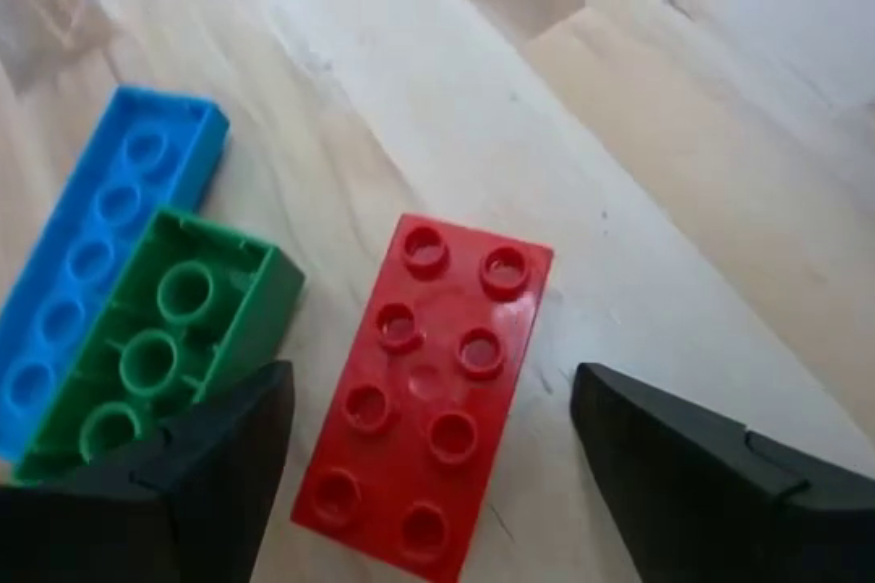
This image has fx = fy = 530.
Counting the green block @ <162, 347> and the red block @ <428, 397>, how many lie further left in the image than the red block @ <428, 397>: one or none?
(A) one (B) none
A
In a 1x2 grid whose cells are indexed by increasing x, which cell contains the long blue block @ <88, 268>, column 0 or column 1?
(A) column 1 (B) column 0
B
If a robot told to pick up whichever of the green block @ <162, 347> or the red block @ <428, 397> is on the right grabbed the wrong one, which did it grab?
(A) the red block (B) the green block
B
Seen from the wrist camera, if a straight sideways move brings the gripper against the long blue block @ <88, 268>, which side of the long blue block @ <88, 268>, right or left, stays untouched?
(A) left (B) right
A
